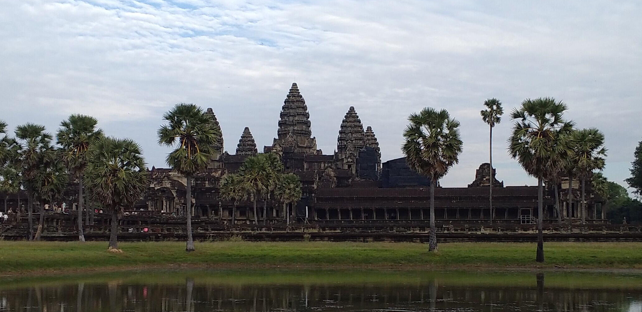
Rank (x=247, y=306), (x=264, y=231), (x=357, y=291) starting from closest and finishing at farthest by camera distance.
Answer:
(x=247, y=306)
(x=357, y=291)
(x=264, y=231)

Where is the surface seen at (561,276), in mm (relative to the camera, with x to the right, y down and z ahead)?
(12582, 6318, 44287)

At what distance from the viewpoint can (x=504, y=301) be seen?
3143 cm

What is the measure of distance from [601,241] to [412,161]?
15721 millimetres

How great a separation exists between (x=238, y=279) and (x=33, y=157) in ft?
116

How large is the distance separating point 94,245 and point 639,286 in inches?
1543

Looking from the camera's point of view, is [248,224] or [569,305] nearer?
[569,305]

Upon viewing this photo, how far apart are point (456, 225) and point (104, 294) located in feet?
151

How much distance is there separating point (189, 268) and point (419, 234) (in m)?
20.4

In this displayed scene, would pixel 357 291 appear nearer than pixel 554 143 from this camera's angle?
Yes

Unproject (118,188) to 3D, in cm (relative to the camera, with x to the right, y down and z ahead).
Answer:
(-1416, 229, 6012)

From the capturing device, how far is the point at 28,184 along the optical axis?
2908 inches

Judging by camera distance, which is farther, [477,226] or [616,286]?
[477,226]

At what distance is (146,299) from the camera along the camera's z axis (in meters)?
32.4

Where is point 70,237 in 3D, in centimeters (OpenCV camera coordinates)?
(-2043, 671, 6981)

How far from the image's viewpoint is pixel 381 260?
2033 inches

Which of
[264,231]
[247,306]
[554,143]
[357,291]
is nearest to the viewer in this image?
[247,306]

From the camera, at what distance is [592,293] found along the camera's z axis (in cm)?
3452

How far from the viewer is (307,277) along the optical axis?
43677mm

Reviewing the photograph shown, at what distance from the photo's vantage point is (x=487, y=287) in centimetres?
3775

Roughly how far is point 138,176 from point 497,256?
27.6 m

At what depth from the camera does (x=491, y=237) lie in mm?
63359

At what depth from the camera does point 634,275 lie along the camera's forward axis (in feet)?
145
